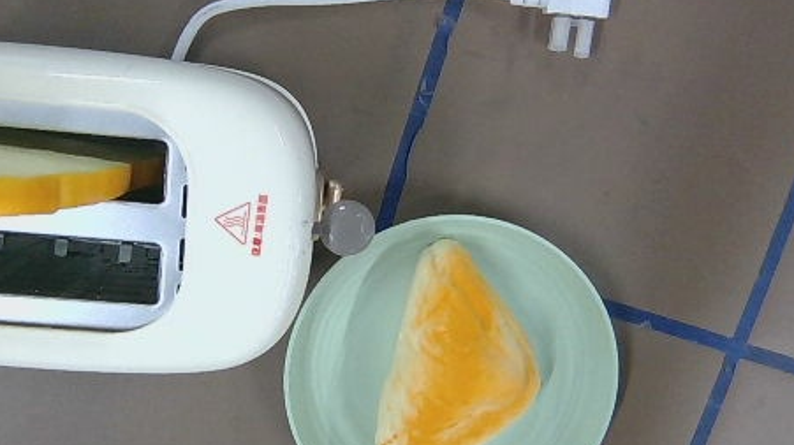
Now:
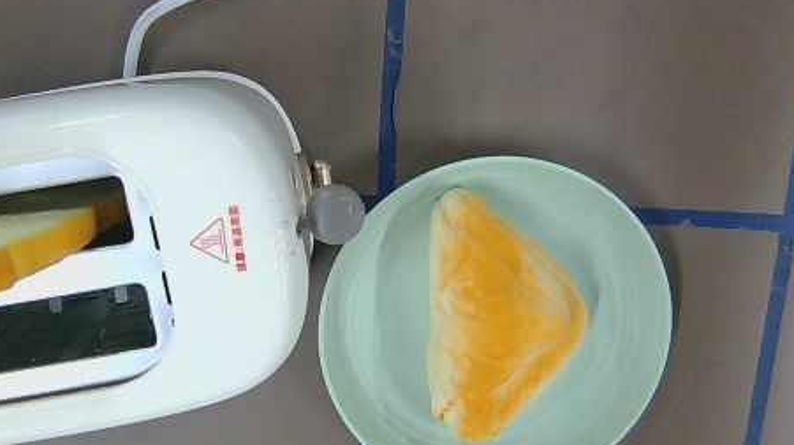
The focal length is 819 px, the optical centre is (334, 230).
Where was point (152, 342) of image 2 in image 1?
[153, 300]
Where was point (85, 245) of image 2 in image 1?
[118, 196]
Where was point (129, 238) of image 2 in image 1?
[159, 200]
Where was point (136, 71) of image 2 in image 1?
[185, 55]
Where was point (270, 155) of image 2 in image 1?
[306, 159]
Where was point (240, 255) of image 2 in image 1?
[257, 241]
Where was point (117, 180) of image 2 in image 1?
[163, 145]
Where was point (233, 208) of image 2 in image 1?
[263, 197]
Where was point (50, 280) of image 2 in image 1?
[80, 218]
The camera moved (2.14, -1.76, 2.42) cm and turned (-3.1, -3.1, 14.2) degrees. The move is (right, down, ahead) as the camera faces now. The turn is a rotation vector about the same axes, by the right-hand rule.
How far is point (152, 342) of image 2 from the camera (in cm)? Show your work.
Match in image 1: (153, 300)
Lens distortion: small
Corrected for the turn = (153, 300) rotated by (3.1, 3.1, -14.2) degrees = (216, 292)
Parallax in x = 216 − 152 = 64 px
Pixels from centre = 216 − 334 = -118 px
Depth = (focal length × move right − pixels from centre × move ahead) / parallax = (819 × 2.14 − (-118) × 2.42) / 64 = (1752.66 − (-285.56)) / 64 = 2038.22 / 64 = 31.8 cm
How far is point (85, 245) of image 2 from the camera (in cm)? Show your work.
Match in image 1: (118, 196)
Lens distortion: small
Corrected for the turn = (118, 196) rotated by (3.1, 3.1, -14.2) degrees = (157, 201)
Parallax in x = 157 − 85 = 72 px
Pixels from centre = 157 − 334 = -177 px
Depth = (focal length × move right − pixels from centre × move ahead) / parallax = (819 × 2.14 − (-177) × 2.42) / 72 = (1752.66 − (-428.34)) / 72 = 2181 / 72 = 30.3 cm
